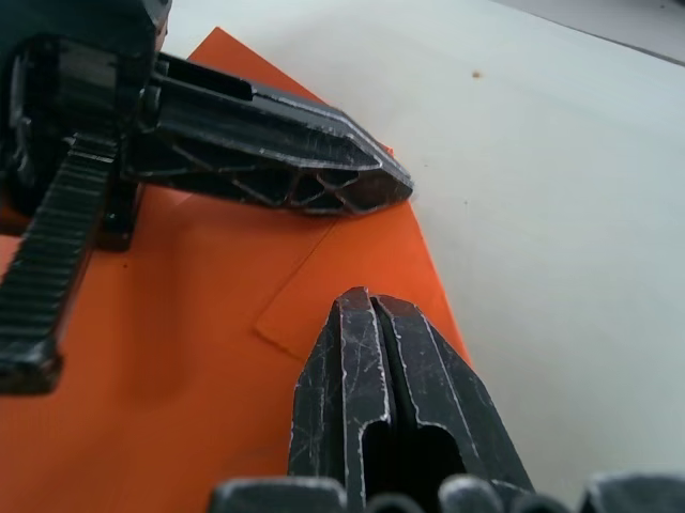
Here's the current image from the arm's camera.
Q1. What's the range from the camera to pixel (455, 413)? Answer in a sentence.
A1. Seen from the camera, pixel (455, 413) lies at a depth of 6.0cm.

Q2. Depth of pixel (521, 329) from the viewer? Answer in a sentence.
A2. The distance from the camera to pixel (521, 329) is 10.5cm.

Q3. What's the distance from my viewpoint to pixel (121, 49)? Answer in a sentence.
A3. The range from the camera to pixel (121, 49) is 8.0cm.

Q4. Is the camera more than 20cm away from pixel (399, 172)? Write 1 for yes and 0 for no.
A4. 0

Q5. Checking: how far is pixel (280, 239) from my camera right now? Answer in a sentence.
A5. From the look of it, pixel (280, 239) is 11.3cm from the camera.

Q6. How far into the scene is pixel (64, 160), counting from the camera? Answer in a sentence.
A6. Pixel (64, 160) appears at a camera distance of 8.4cm.

